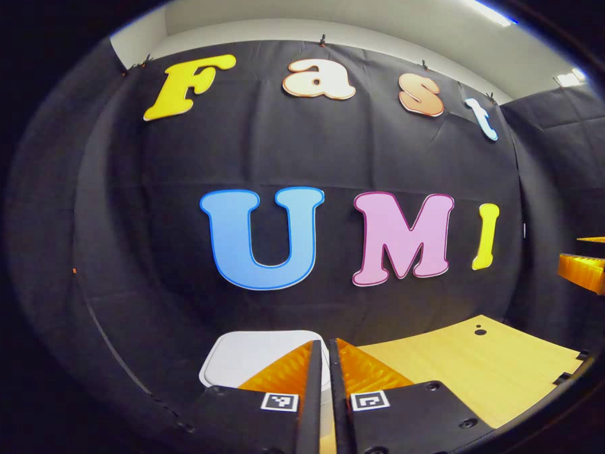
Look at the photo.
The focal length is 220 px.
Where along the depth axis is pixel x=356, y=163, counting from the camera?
22.4 inches.
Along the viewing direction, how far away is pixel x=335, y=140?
22.1 inches.
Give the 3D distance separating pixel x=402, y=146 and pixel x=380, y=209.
9.8 inches.
